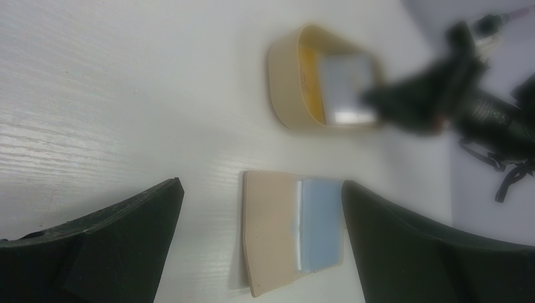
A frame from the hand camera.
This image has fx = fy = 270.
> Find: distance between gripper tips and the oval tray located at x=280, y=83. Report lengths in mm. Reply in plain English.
I'd put it at 132 millimeters.
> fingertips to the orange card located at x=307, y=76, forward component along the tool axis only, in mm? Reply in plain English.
Roughly 174 millimeters ahead of the tips.
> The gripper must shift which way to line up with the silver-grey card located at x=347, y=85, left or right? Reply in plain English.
From what I can see, right.
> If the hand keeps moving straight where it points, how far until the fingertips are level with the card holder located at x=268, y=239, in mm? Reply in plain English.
Close to 16 millimeters.
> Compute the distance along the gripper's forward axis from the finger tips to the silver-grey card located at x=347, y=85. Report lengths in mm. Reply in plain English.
192 millimeters ahead.
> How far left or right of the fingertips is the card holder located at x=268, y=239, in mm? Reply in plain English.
Something like 2 millimeters to the right.
